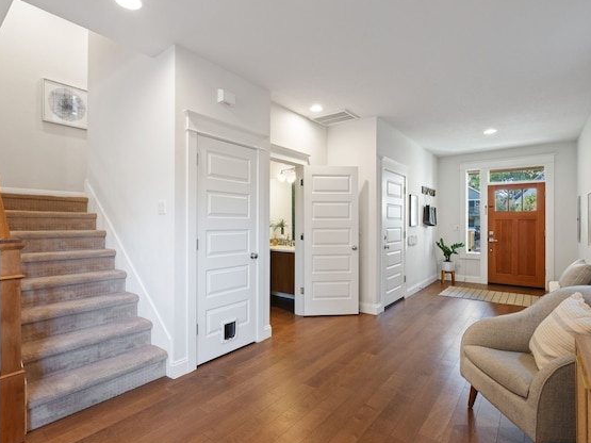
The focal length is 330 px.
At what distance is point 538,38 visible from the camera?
2.61 metres

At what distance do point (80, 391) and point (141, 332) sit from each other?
0.65 meters

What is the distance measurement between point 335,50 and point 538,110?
310 centimetres

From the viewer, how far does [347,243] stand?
14.8ft

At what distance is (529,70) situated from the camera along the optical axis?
3.17 m

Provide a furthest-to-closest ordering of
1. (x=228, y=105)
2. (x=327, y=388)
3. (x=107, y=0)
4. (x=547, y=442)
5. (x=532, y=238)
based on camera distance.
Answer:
(x=532, y=238)
(x=228, y=105)
(x=327, y=388)
(x=107, y=0)
(x=547, y=442)

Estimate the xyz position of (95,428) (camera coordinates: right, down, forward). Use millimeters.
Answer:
(-1214, 1254, 1988)

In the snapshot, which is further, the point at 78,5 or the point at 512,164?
the point at 512,164

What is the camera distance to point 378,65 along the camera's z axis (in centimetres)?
307

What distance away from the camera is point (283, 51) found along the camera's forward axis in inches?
111

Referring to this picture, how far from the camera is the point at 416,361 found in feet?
10.0

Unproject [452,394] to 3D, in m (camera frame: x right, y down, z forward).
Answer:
(1.15, 1.27, 2.49)

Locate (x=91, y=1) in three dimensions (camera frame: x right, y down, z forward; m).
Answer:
(-1.32, -1.42, 2.12)

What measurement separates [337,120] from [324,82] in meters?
1.26

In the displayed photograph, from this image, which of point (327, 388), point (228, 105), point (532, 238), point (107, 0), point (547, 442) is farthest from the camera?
point (532, 238)

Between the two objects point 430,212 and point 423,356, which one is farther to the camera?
point 430,212

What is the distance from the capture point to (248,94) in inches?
132

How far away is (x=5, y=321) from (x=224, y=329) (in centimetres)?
166

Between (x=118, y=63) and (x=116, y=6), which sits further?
(x=118, y=63)

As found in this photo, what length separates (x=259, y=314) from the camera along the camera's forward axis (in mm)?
3472

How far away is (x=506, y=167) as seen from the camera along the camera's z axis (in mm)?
6467

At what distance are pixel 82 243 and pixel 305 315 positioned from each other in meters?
2.74

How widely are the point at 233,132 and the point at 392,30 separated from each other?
1.58 meters
